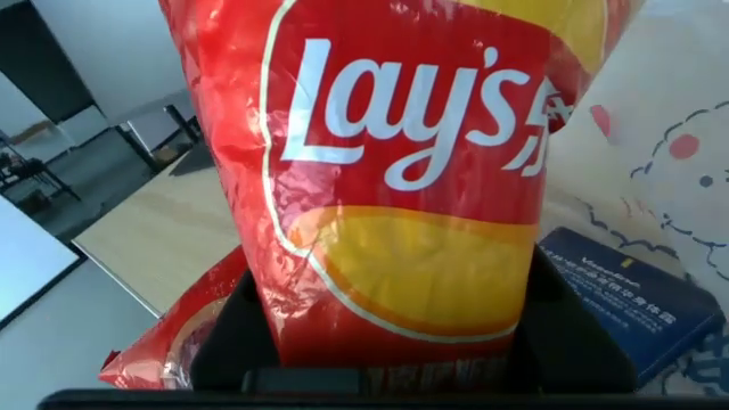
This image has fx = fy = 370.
1. please estimate depth for the surface at (579,156)
0.228 m.
2. Along the camera's viewing axis, how much farther is the surface at (169,185) than the surface at (600,142)?
0.440 m.
3. Looking at this photo, is the surface at (245,331) or the surface at (644,257) farther from where the picture was taken?
The surface at (644,257).
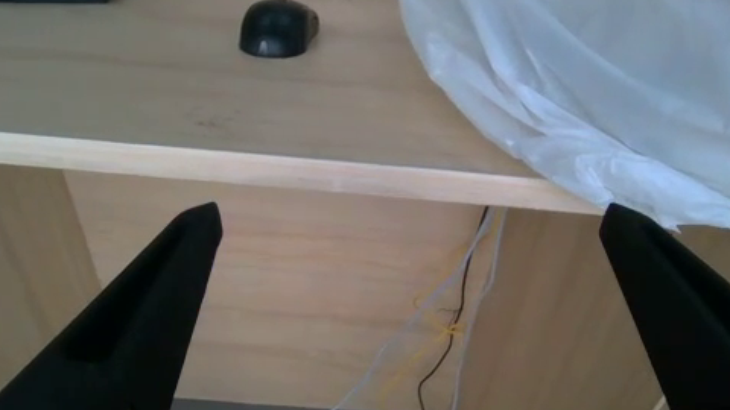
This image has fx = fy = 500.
4. please estimate depth for the surface at (318,170)
0.243 m.
5. Along the camera's viewing axis, how much farther is the surface at (143,26) than the surface at (128,330)?
0.326 m.
6. Looking at this photo, is the surface at (418,96) or the surface at (450,280) farther from where the picture was taken?
The surface at (450,280).
